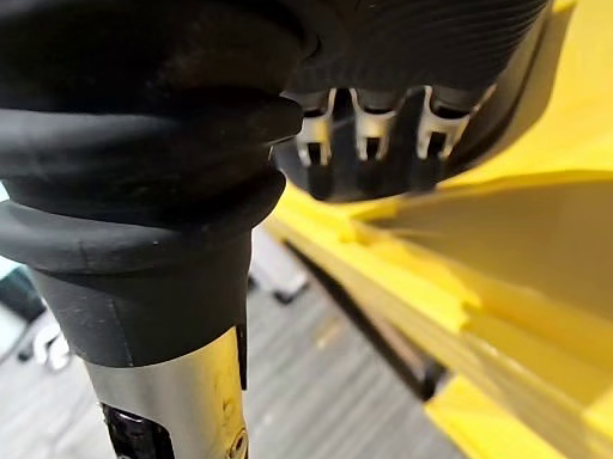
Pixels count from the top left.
### Depth to pixel (384,257), please. Report lengths in mm. Return JSON.
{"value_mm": 181}

### How far does the camera sit from pixel (329,51)? Report lengths in mm. Return JSON.
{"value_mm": 68}

### I'd like to know how much farther pixel (407,293) is than pixel (475,320) from where the camera is. Report lengths in mm. Return JSON.
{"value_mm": 29}

